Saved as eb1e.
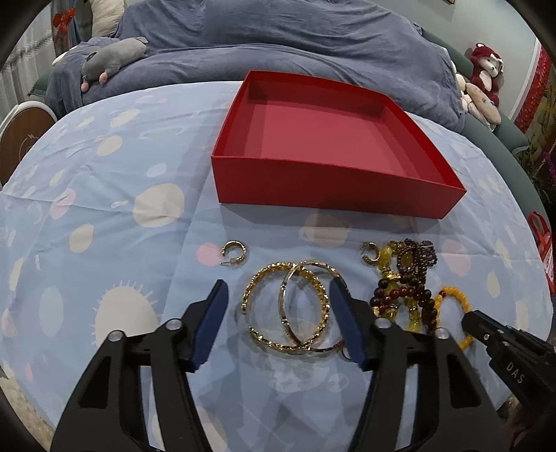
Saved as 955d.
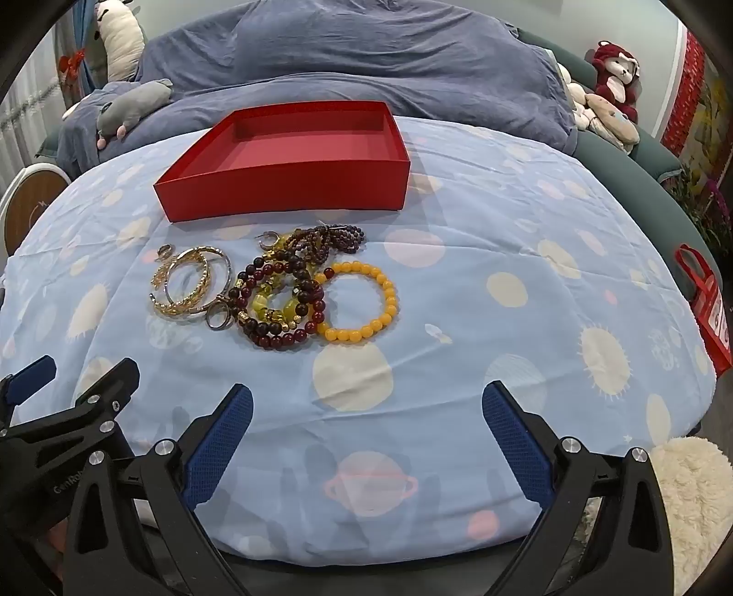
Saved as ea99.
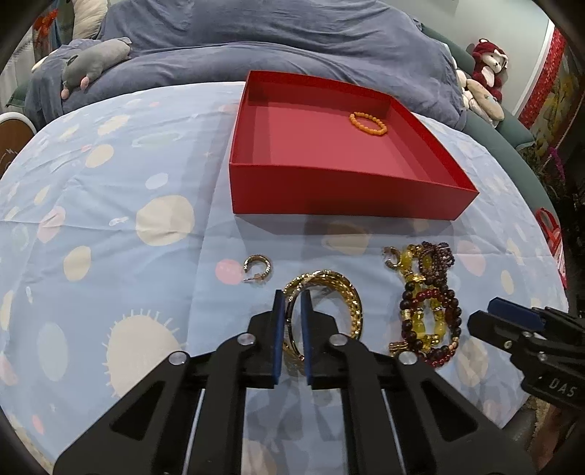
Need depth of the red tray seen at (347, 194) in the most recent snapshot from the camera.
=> about 16.3 cm
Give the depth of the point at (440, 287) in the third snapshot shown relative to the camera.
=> about 14.6 cm
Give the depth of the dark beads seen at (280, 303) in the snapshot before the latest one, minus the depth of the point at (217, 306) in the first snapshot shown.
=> 9.3 cm
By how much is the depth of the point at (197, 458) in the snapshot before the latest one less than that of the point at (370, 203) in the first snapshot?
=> 11.3 cm
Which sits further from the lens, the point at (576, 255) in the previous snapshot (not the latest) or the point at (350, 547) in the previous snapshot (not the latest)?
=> the point at (576, 255) in the previous snapshot (not the latest)
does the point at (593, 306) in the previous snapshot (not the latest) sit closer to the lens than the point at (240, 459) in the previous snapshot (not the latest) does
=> no
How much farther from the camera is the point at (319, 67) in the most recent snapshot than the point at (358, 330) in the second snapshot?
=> 50.6 cm
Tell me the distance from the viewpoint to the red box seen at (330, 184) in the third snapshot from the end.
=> about 15.6 cm
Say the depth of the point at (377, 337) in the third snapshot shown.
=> about 13.4 cm
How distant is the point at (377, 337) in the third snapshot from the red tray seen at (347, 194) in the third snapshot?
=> about 10.6 cm
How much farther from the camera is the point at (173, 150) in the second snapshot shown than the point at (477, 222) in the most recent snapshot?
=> 13.9 cm
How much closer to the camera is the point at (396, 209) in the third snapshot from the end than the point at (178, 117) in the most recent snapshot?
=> 6.7 cm
